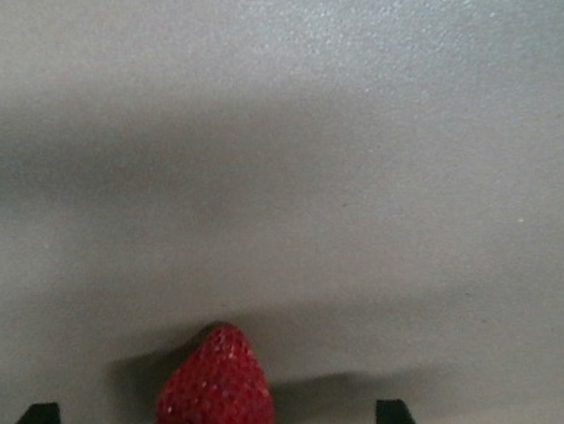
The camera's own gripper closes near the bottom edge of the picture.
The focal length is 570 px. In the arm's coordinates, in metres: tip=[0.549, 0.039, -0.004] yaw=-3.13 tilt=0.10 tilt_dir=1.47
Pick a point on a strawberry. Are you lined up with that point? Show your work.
Strawberry: pixel (216, 401)
Spot straight below the gripper: (219, 415)
Offset right in the picture ≈ 0.001 m
Offset up in the picture ≈ 0.019 m
Picture right, in the arm's axes = (cos(yaw), sin(yaw)) = (cos(-3.13), sin(-3.13)) = (-1.000, -0.012)
Picture up, in the arm's axes = (-sin(yaw), cos(yaw)) = (0.012, -1.000)
Move = offset right * picture right + offset up * picture up = 0.001 * (-1.000, -0.012) + 0.019 * (0.012, -1.000) = (-0.001, -0.019) m
Goal = tip + move = (0.549, 0.039) + (-0.001, -0.019) = (0.548, 0.020) m
Distance to move = sqrt((-0.001)^2 + (-0.019)^2) = 0.019 m
Lined up (within 0.02 m)? 0.019 < 0.02, so yes
